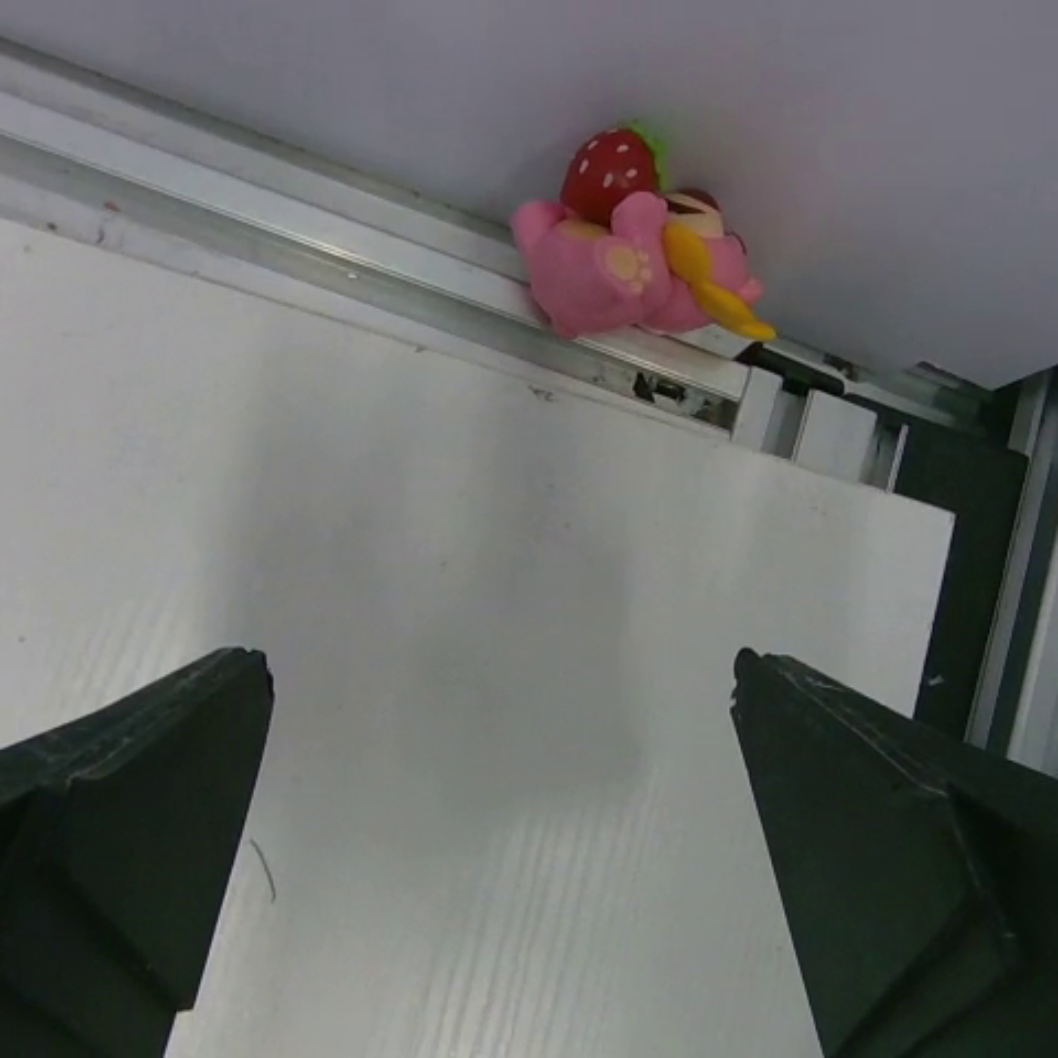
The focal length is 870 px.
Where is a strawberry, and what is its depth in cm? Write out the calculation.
Position in the image: (620, 164)
Edge pixels: (565, 204), (658, 143)
Span in pixels = √((658 − 565)² + (204 − 143)²) = 111 px
Physical span ≈ 2.5 cm
Depth = focal length × physical span / span in pixels = 870 × 2.5 / 111 = 19.6 cm
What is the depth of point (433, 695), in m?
0.198
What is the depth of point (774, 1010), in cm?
20.7
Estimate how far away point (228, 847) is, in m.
0.129
